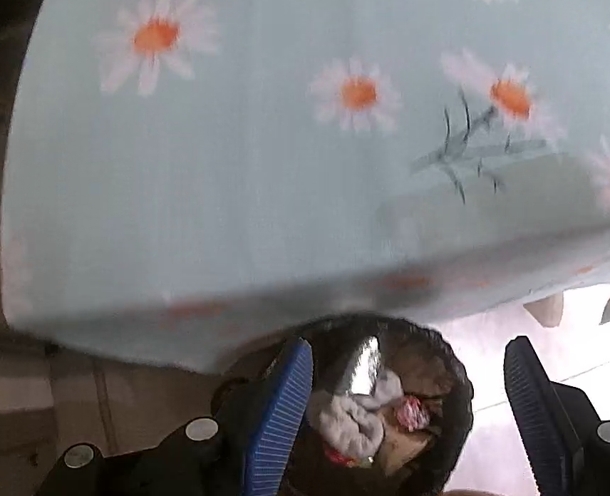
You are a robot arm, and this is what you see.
Point to a black-lined trash bin.

(388, 424)

How far into the scene is the daisy-cloth table at (281, 117), counting from the camera? No need to be exact. Spell it out.

Eighteen centimetres

Tell me: point (60, 314) or point (558, 122), which is nearer the camera?

Point (60, 314)

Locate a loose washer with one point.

Not in the image

What's the camera's distance to point (588, 359)? No need to be exact. Spell it out.

One hundred one centimetres

